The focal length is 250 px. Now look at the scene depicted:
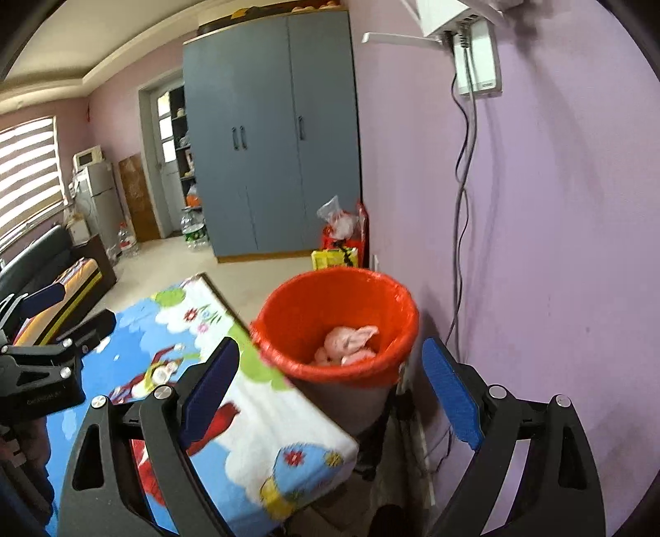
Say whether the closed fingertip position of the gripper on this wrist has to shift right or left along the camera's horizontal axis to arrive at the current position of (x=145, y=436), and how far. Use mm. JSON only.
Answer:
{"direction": "left", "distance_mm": 51}

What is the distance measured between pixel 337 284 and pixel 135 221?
356.4 cm

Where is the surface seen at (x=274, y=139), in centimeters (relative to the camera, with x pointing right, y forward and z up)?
(-39.0, 151.6, 89.7)

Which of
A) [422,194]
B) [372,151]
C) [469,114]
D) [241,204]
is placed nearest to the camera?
[469,114]

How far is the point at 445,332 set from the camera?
39.0cm

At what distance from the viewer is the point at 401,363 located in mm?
341

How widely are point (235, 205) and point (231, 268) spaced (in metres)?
0.513

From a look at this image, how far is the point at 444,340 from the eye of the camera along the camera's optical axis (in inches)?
15.35

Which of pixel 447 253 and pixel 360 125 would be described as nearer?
pixel 447 253

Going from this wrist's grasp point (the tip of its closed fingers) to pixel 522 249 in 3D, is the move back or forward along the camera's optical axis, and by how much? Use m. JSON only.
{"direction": "forward", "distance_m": 0.056}

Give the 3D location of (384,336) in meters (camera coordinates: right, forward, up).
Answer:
(0.108, 0.508, -0.134)

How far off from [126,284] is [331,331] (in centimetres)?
238.0

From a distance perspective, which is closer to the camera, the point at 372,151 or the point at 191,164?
the point at 372,151

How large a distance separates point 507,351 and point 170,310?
62.3cm

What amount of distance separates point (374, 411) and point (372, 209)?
1.024 m

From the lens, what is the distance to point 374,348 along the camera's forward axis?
20.72 inches

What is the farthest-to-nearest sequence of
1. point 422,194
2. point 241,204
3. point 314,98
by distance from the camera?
point 241,204 > point 314,98 > point 422,194

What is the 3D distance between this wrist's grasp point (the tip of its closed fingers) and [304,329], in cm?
40.6

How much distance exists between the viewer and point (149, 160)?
93.21 inches

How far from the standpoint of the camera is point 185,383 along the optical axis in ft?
0.230

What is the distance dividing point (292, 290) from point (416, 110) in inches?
17.35

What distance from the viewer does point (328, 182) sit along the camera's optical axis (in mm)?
1685

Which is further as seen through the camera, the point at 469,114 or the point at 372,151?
the point at 372,151

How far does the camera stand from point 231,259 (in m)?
1.990

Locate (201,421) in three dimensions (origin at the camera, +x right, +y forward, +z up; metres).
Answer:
(-0.044, 0.067, -0.051)

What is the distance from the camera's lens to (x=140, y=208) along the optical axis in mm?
2610

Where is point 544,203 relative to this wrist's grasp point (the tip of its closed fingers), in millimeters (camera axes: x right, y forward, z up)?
(169, 16, 92)
